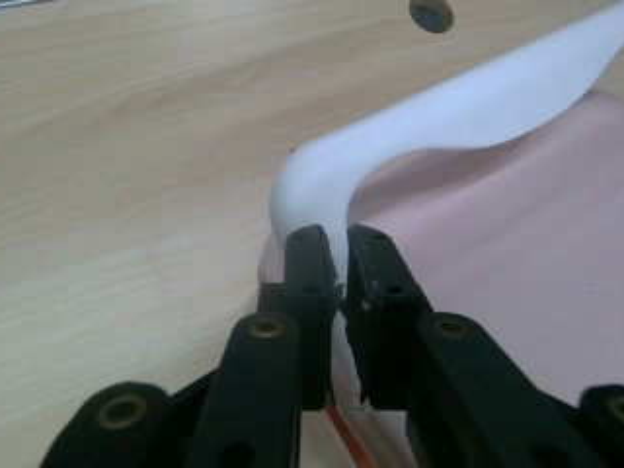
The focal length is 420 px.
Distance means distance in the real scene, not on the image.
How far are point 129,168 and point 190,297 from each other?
0.110 metres

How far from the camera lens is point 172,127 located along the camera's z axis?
33.5 cm

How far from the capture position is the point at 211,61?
1.174 feet

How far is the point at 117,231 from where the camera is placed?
304mm

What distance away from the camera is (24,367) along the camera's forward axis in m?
0.268

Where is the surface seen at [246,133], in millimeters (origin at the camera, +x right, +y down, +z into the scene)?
(-54, -83, 348)

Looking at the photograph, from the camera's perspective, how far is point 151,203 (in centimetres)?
31.5

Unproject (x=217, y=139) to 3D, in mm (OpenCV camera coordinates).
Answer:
(-77, -77, 341)

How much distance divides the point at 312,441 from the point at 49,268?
0.726 feet

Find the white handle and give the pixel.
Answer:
(468, 108)

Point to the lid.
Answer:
(566, 242)

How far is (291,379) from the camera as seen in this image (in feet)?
0.200

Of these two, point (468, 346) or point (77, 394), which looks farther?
point (77, 394)

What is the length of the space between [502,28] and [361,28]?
0.159m

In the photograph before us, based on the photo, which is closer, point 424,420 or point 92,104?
point 424,420

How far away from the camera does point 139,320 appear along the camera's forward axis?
292mm

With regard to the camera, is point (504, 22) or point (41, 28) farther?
point (504, 22)

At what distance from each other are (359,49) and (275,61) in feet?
0.270

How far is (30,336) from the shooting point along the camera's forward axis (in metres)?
0.273
